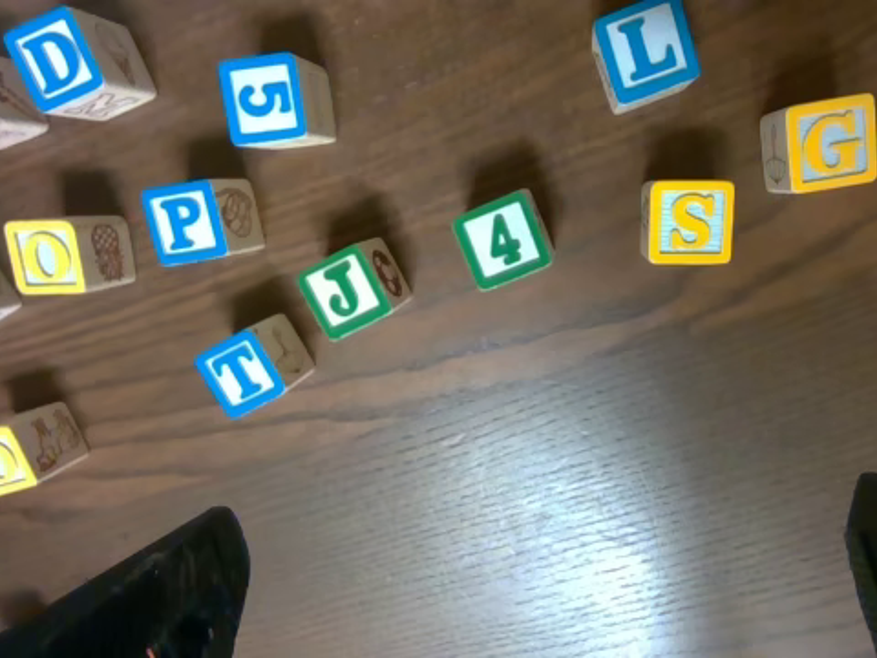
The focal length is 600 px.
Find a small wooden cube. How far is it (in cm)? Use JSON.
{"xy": [19, 454], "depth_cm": 25.9}
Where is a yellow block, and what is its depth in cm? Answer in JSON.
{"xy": [41, 238], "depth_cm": 23.6}
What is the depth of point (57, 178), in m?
0.260
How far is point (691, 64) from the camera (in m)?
0.203
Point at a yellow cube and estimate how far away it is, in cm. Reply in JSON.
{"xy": [819, 136], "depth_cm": 20.5}
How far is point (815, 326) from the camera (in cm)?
25.0
